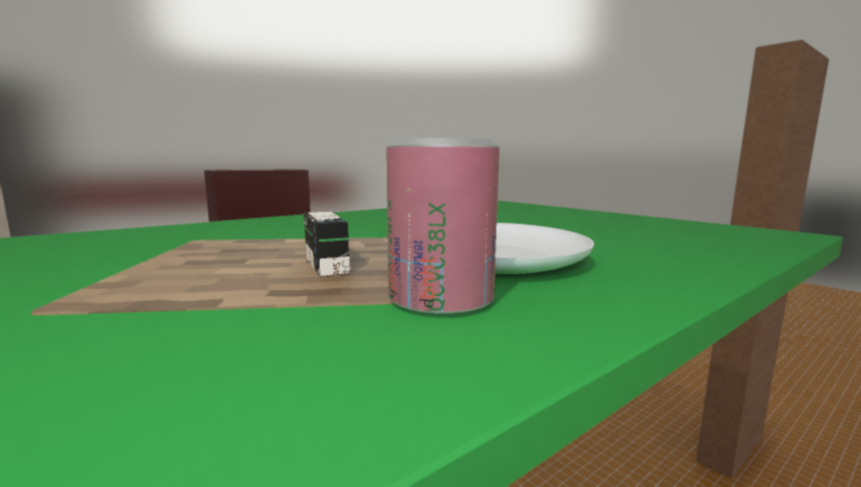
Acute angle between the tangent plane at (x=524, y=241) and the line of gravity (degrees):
69 degrees
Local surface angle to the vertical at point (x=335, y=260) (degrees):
0 degrees
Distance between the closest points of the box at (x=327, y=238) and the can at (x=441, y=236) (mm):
66mm
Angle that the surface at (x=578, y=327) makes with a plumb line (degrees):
90 degrees
